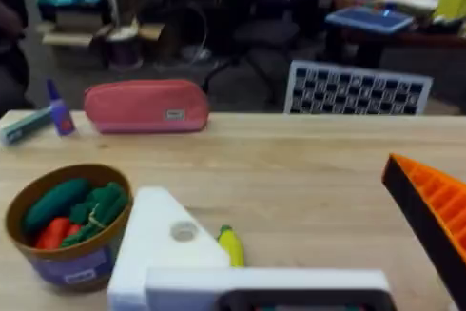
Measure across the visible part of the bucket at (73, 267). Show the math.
Real span ≈ 14.9 cm
Opposite edges: (46, 282), (83, 165)
Span in pixels = √((83 − 46)² + (282 − 165)²) = 123 px
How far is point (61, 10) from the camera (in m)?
3.09
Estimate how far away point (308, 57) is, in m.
3.16
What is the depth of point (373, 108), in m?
1.64
